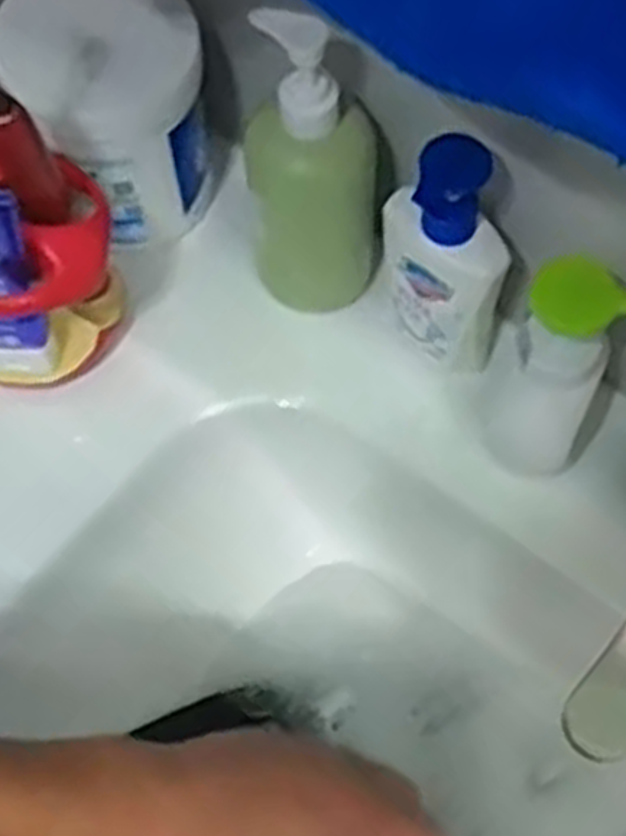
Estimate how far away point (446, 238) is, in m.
0.62
